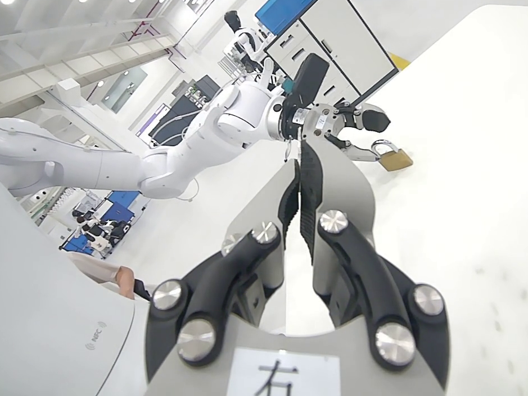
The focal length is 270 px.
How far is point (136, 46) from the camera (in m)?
5.481
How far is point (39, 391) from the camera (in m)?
0.296
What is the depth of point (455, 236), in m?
0.280
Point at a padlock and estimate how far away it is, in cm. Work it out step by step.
Position in the image: (394, 158)
Edges: (375, 141), (403, 168)
Apparent size = √((403 - 375)² + (168 - 141)²) = 39 px
Real size ≈ 5.9 cm
Depth = focal length × real size / apparent size = 270 × 5.9 / 39 = 40.8 cm
